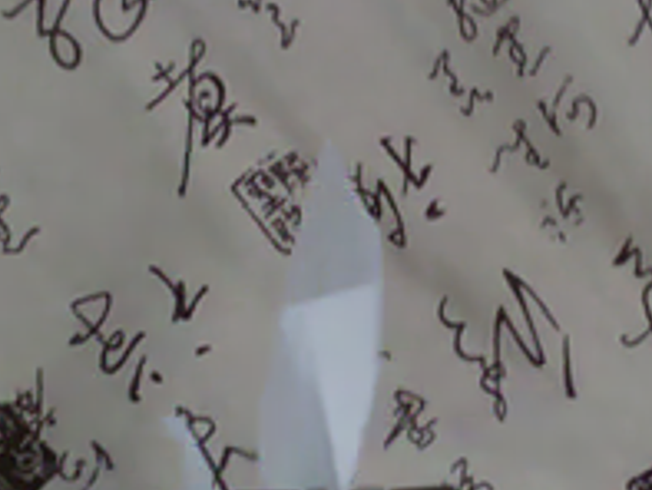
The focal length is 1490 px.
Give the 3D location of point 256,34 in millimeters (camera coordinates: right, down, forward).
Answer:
(-21, -64, 450)

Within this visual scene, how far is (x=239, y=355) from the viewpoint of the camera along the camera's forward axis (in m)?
0.470

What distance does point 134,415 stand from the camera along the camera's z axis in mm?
473

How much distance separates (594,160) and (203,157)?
0.395 feet

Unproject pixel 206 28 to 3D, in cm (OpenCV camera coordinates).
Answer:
(-3.6, -6.6, 45.3)

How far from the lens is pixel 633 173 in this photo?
0.459m

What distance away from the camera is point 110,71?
1.493ft

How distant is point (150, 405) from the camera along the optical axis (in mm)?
472

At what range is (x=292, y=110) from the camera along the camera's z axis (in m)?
0.456

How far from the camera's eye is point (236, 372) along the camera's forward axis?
1.545ft

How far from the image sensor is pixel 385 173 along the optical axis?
18.07 inches

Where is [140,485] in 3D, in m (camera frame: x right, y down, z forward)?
(-0.058, 0.075, 0.477)

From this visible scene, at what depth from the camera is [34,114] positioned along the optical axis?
1.495 ft

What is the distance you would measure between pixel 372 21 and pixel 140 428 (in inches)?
5.75
